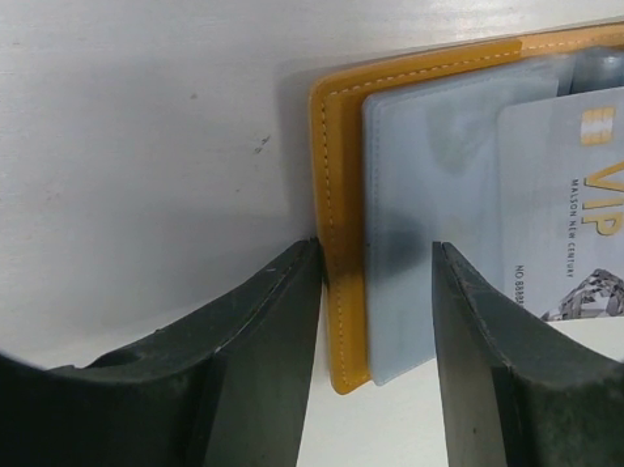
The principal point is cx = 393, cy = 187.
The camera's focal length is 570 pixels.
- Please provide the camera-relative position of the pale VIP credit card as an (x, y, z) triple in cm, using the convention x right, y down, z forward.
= (5.6, -1.1, 15.6)
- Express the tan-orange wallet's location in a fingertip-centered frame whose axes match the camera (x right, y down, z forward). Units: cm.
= (-0.7, -3.8, -2.3)
